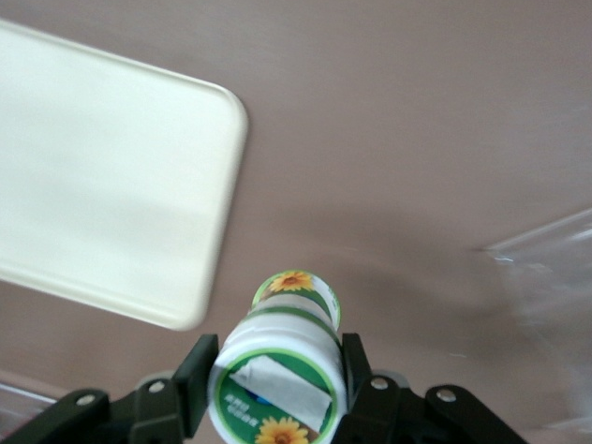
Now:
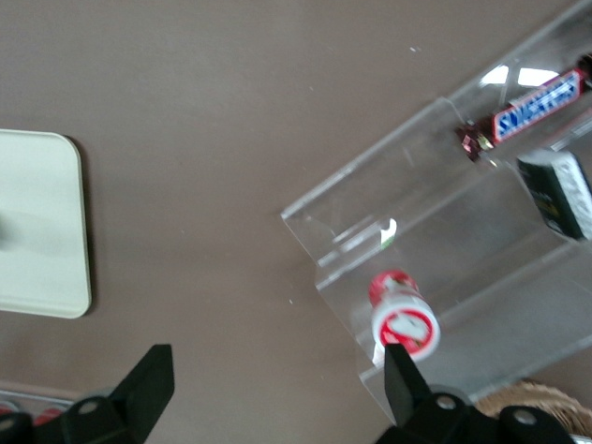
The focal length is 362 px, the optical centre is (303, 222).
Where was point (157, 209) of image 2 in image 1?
[327, 216]
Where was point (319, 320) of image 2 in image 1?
[482, 380]
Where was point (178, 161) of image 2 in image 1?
[375, 163]
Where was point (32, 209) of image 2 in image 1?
[153, 181]
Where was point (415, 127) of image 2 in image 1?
out of view
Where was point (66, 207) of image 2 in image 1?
[203, 189]
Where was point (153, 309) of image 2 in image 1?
hidden
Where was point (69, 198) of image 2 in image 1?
[211, 178]
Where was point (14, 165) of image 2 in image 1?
[145, 119]
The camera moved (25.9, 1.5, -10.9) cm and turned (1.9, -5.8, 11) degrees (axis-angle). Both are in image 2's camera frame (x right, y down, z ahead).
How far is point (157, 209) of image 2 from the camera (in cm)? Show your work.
Same point in image 1: (327, 216)
Lens distortion: small
Without the rotation = (327, 216) rotated by (-1.9, 5.8, -11) degrees = (363, 220)
Disparity in x = 363 - 157 = 206 px
Pixels from centre = 363 - 303 = 60 px
Depth = (focal length · move right - pixels from centre · move ahead) / disparity = (362 · 25.9 - 60 · (-10.9)) / 206 = (9375.8 - (-654)) / 206 = 10029.8 / 206 = 48.7 cm
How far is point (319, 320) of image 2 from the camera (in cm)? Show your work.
Same point in image 1: (482, 380)
Lens distortion: small
Without the rotation = (482, 380) rotated by (-1.9, 5.8, -11) degrees = (564, 361)
Disparity in x = 564 - 319 = 245 px
Pixels from centre = 564 - 303 = 261 px
Depth = (focal length · move right - pixels from centre · move ahead) / disparity = (362 · 25.9 - 261 · (-10.9)) / 245 = (9375.8 - (-2844.9)) / 245 = 12220.7 / 245 = 49.9 cm
